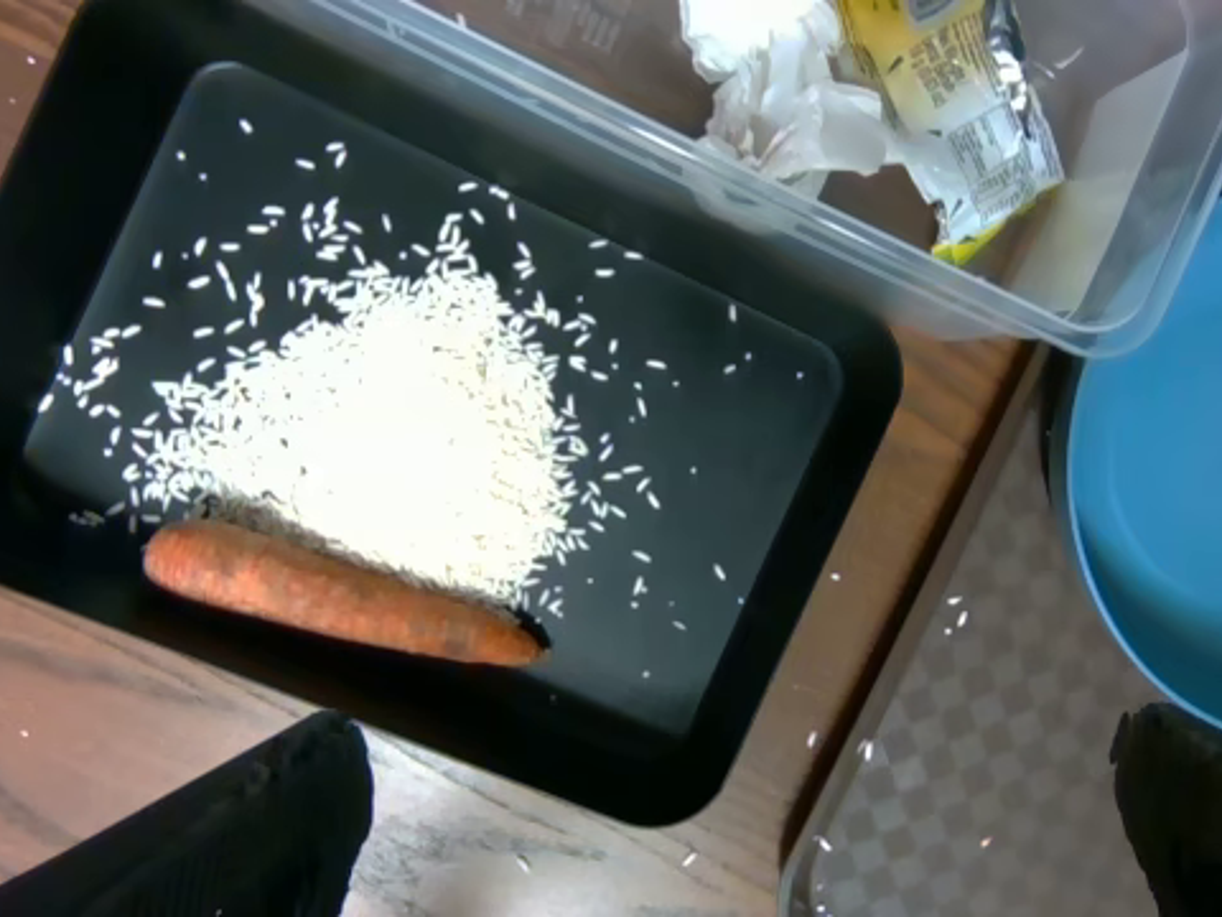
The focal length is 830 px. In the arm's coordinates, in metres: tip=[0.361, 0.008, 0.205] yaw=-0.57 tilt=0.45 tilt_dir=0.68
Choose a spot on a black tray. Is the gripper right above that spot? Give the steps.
Black tray: pixel (609, 727)
Spot straight below the gripper: (646, 535)
Error right in the image ≈ -0.013 m
Error up in the image ≈ -0.071 m
Image right, in the arm's axes = (cos(yaw), sin(yaw)) = (cos(-0.57), sin(-0.57)) = (0.842, -0.540)
Image up, in the arm's axes = (-sin(yaw), cos(yaw)) = (0.540, 0.842)
Move = error right * image right + error up * image up = -0.013 * (0.842, -0.540) + (-0.071) * (0.540, 0.842) = (-0.049, -0.053) m
Target = tip + move = (0.361, 0.008) + (-0.049, -0.053) = (0.312, -0.045) m
Length of the move = sqrt((-0.049)^2 + (-0.053)^2) = 0.072 m
Lined up (within 0.02 m)? 0.072 >= 0.02, so no
